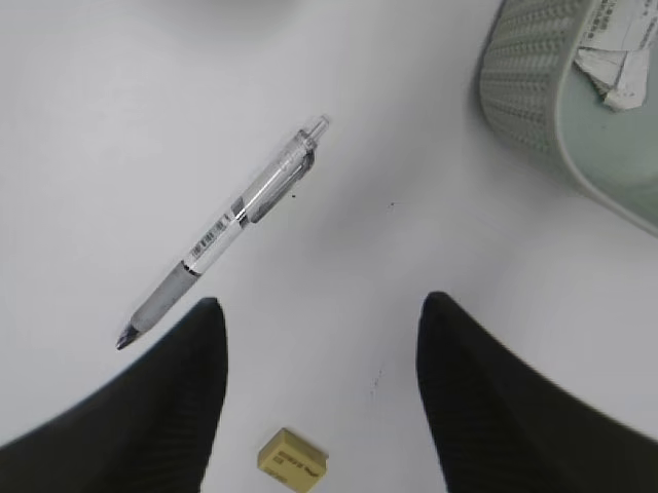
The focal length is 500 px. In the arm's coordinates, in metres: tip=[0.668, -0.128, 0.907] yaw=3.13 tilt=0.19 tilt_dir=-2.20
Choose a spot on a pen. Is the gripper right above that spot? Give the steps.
Pen: at (295, 159)
Where the gripper would land: (292, 210)
Offset right in the picture ≈ 0.002 m
Offset up in the picture ≈ 0.026 m
Picture right, in the arm's axes = (cos(yaw), sin(yaw)) = (cos(3.13), sin(3.13)) = (-1.000, 0.012)
Picture up, in the arm's axes = (-sin(yaw), cos(yaw)) = (-0.012, -1.000)
Move = offset right · picture right + offset up · picture up = 0.002 · (-1.000, 0.012) + 0.026 · (-0.012, -1.000) = (-0.002, -0.026) m
Target = tip + move = (0.668, -0.128) + (-0.002, -0.026) = (0.666, -0.154) m
Distance to move = √((-0.002)² + (-0.026)²) = 0.026 m
Lined up (within 0.02 m)? 0.026 ≥ 0.02, so no
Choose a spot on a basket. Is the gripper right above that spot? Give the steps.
Basket: at (542, 105)
Where the gripper would land: (292, 210)
Offset right in the picture ≈ 0.074 m
Offset up in the picture ≈ 0.052 m
Picture right, in the arm's axes = (cos(yaw), sin(yaw)) = (cos(3.13), sin(3.13)) = (-1.000, 0.012)
Picture up, in the arm's axes = (-sin(yaw), cos(yaw)) = (-0.012, -1.000)
Move = offset right · picture right + offset up · picture up = 0.074 · (-1.000, 0.012) + 0.052 · (-0.012, -1.000) = (-0.075, -0.051) m
Target = tip + move = (0.668, -0.128) + (-0.075, -0.051) = (0.593, -0.179) m
Distance to move = √((-0.075)² + (-0.051)²) = 0.091 m
Lined up (within 0.02 m)? 0.091 ≥ 0.02, so no
